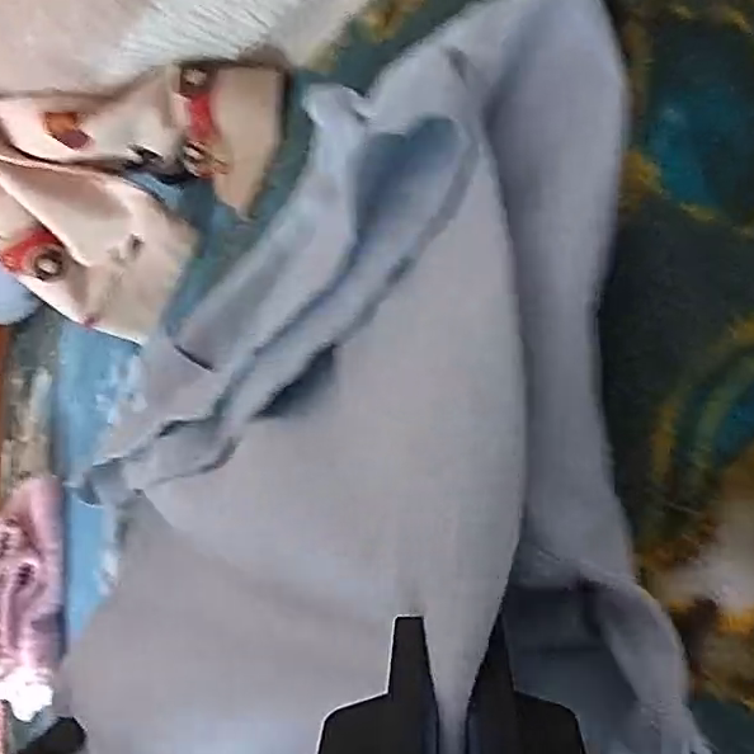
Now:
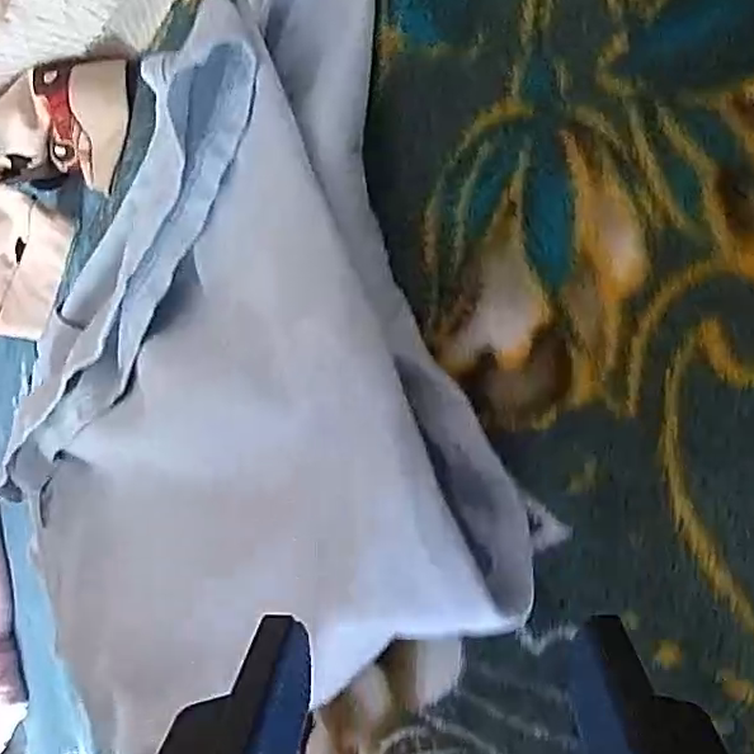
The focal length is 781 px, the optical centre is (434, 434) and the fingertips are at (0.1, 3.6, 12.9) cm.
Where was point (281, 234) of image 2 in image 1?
[457, 361]
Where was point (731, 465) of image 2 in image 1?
out of view
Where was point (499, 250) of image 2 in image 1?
[749, 494]
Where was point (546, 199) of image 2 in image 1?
out of view
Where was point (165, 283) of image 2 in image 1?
[297, 368]
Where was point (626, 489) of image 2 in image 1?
out of view
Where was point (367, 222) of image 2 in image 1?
[590, 401]
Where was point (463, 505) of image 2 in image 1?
[623, 740]
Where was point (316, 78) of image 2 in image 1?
[542, 194]
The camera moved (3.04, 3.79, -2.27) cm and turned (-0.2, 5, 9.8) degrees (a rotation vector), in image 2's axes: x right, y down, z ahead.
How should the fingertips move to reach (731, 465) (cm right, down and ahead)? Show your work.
Match in image 1: out of view, so can't triangulate
Depth ≈ 11.2 cm
Right of the camera ≈ 4.5 cm
Down from the camera ≈ 0.5 cm
Offset = (right, down, depth) - fingertips = (4.5, 0.5, 11.2) - (0.1, 3.6, 12.9) = (4.4, -3.1, -1.7) cm
If I closed now, would that point be between the fingertips? no
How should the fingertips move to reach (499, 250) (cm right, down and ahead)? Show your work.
Match in image 1: (749, 494)
Lens distortion: significant, but it mostly cancels in the depth
With the camera's turn undone = (749, 494) rotated by (0.2, -5, -9.8) degrees = (678, 442)
Parallax in y = 442 - 250 = 192 px
Pixels from centre = 442 - 434 = 8 px
Depth = (focal length · move down - pixels from centre · move ahead) / parallax = (781 · 3.79 - 8 · (-2.27)) / 192 = (2959.99 - (-18.16)) / 192 = 2978.15 / 192 = 15.5 cm
Right of the camera = (x - centre x) · depth / focal length = (499 - 434) · 15.5 / 781 = 1.3 cm
Down from the camera = (y - centre y) · depth / focal length = (250 - 434) · 15.5 / 781 = -3.7 cm
Offset = (right, down, depth) - fingertips = (1.3, -3.7, 15.5) - (0.1, 3.6, 12.9) = (1.2, -7.3, 2.6) cm
If I closed now, would that point be between the fingertips? no
